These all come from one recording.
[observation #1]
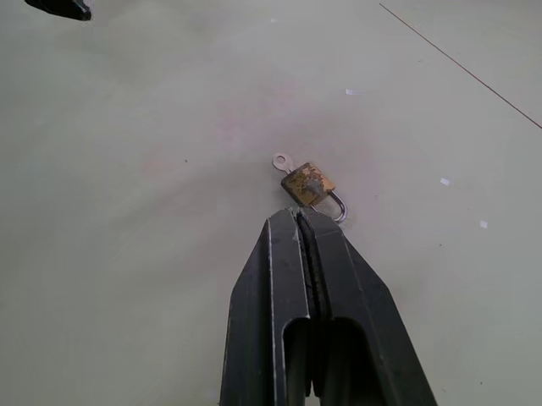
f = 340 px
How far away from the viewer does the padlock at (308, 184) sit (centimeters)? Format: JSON {"value_cm": 20.0}
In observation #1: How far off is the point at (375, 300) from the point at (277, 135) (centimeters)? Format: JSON {"value_cm": 17.0}
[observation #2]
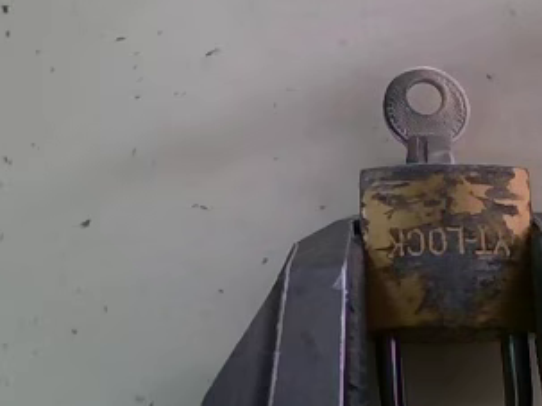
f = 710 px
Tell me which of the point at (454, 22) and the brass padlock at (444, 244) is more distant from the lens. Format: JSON {"value": "point at (454, 22)"}
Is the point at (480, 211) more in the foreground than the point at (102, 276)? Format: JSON {"value": true}
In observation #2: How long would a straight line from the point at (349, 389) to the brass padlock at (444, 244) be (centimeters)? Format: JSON {"value_cm": 3.0}
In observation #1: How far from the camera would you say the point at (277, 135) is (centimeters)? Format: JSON {"value_cm": 22.0}
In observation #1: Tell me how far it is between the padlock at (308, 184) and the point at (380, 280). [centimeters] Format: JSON {"value_cm": 13.7}
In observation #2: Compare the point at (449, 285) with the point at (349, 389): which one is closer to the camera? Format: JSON {"value": "point at (349, 389)"}
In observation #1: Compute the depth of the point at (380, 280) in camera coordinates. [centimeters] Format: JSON {"value_cm": 6.5}
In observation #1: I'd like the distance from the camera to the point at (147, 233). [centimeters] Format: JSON {"value_cm": 18.1}
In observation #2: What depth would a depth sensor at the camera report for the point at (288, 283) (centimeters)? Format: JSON {"value_cm": 7.7}
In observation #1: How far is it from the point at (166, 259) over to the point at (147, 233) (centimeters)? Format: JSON {"value_cm": 2.0}
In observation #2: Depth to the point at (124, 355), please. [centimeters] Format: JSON {"value_cm": 11.0}
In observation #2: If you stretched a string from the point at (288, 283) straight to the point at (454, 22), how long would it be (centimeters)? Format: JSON {"value_cm": 6.1}
